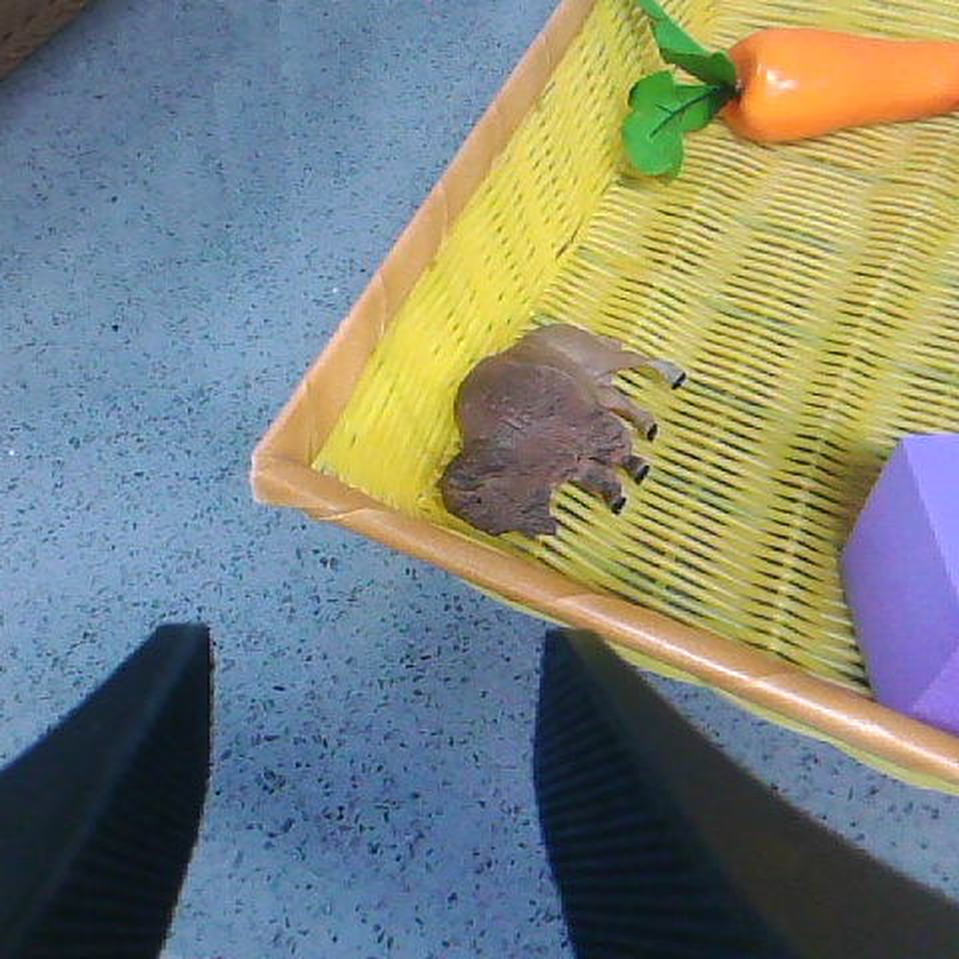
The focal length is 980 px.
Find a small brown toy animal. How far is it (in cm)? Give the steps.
Position in the image: (540, 408)
Edge pixels: (456, 399), (645, 473)
Apparent size = √((645 - 456)² + (473 - 399)²) = 203 px
Real size ≈ 6.1 cm
Depth = focal length × real size / apparent size = 980 × 6.1 / 203 = 29.4 cm
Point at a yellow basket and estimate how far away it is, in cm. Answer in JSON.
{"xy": [820, 278], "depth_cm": 37.0}
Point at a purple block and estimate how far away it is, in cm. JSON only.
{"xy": [932, 560], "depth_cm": 24.1}
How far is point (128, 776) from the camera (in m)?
0.080
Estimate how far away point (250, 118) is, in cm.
43.3
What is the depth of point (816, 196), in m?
0.394
